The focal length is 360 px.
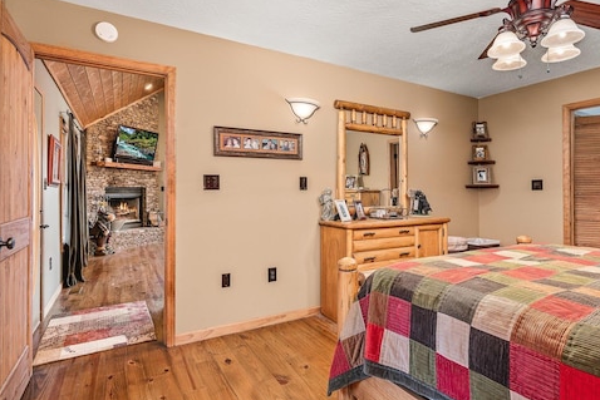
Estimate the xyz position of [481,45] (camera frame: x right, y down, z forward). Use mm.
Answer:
(1630, -1384, 2956)

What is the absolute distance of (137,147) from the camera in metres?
7.92

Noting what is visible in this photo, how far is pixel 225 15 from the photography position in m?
2.63

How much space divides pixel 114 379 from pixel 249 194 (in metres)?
1.56

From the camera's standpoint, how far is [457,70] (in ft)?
11.8

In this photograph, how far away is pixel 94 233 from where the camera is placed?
22.4 feet

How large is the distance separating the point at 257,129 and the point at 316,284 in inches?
61.7

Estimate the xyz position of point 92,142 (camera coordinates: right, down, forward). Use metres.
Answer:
(-3.95, -1.14, 7.33)

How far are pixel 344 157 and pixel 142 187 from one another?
5981 mm

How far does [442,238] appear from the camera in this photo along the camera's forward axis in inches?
139

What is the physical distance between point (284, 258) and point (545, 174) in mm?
3152

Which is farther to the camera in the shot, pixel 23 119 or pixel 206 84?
pixel 206 84

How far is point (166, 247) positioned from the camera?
2.89 meters

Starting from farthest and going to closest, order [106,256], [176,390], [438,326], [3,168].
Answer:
[106,256] > [176,390] > [3,168] > [438,326]

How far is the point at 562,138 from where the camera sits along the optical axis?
12.0 ft

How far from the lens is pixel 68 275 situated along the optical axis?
475 cm

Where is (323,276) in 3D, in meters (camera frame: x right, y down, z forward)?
(0.24, 0.73, 3.46)

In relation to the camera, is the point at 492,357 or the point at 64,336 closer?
the point at 492,357

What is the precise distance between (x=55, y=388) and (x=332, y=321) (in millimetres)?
1973

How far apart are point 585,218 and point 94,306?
17.3ft

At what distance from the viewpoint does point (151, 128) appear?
27.2ft

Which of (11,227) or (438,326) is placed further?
(11,227)

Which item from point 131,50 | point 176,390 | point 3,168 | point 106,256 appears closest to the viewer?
point 3,168
